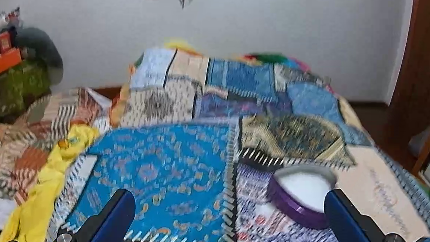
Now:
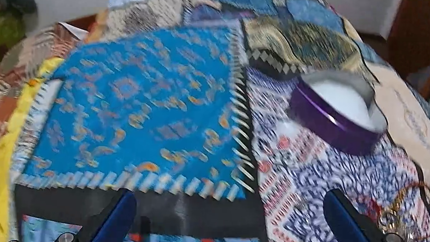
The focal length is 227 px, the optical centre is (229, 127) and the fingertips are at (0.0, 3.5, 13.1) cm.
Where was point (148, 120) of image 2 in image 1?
[163, 200]
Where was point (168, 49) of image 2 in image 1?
[180, 143]
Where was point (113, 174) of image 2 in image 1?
[140, 233]
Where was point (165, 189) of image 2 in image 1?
out of view
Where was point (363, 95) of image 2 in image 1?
[329, 181]
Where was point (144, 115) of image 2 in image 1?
[161, 196]
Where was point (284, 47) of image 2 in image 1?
[270, 144]
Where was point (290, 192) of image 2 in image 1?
out of view
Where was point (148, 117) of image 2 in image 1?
[164, 198]
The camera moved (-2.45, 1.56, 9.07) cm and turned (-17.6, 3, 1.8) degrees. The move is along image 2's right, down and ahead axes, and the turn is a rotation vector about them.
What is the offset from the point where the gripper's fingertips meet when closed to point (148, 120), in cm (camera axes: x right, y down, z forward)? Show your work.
In image 1: (163, 200)
Lens distortion: too large to triangulate
Depth ≈ 17.9 cm
Right of the camera ≈ -6.7 cm
Down from the camera ≈ -0.5 cm
From the fingertips = (right, down, depth) − fingertips = (-6.7, -0.5, 17.9) − (0.0, 3.5, 13.1) = (-6.7, -4.0, 4.8) cm
Is that point where the fingertips would close? no
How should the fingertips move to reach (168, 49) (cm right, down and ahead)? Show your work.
In image 1: (180, 143)
Lens distortion: too large to triangulate
Depth ≈ 27.0 cm
Right of the camera ≈ -7.8 cm
Down from the camera ≈ -9.8 cm
From the fingertips = (right, down, depth) − fingertips = (-7.8, -9.8, 27.0) − (0.0, 3.5, 13.1) = (-7.8, -13.3, 13.9) cm
Is that point where the fingertips would close? no
